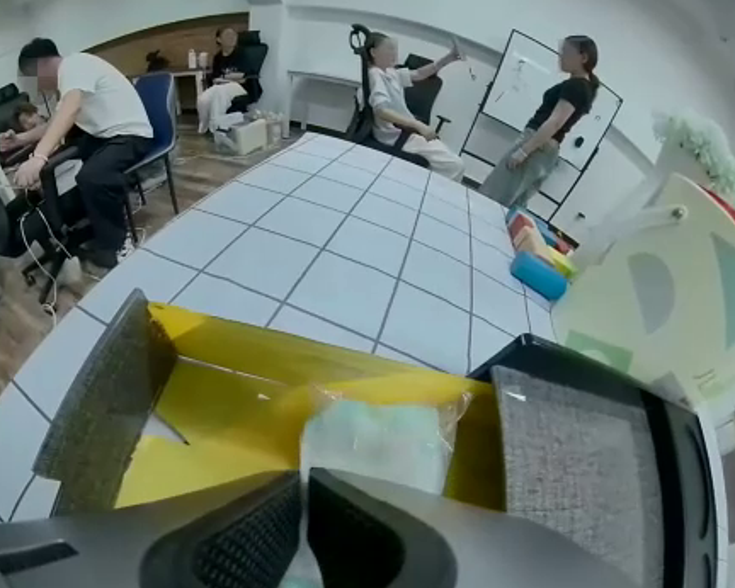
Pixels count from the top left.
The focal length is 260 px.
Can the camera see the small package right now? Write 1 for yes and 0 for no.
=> 1
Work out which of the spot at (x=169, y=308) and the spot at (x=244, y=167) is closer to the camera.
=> the spot at (x=169, y=308)
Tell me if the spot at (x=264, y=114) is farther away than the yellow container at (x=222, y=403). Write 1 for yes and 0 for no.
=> 1
